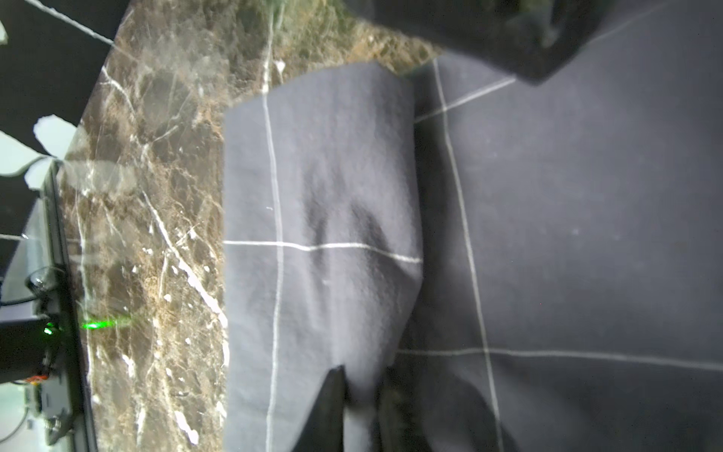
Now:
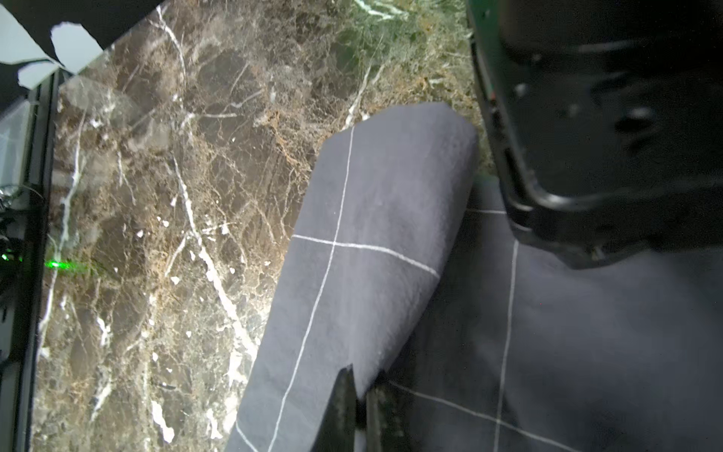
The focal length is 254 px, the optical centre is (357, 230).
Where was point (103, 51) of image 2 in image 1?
[76, 128]
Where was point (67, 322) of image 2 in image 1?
[104, 367]
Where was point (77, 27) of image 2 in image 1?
[52, 118]
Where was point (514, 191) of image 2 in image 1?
moved
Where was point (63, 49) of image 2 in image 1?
[48, 143]
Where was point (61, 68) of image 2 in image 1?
[54, 159]
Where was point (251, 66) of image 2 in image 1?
[178, 75]
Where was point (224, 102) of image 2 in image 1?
[166, 120]
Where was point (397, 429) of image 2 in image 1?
on the gripper
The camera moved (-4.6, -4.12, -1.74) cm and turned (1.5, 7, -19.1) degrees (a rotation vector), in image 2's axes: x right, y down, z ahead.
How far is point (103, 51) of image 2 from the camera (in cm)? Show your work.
In image 1: (76, 128)
Lens distortion: small, but non-square pixels can throw off triangulation
Estimated depth ≈ 37.1 cm
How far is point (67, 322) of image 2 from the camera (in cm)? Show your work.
In image 1: (104, 367)
Lens distortion: small, but non-square pixels can throw off triangulation
Estimated depth ≈ 24.1 cm
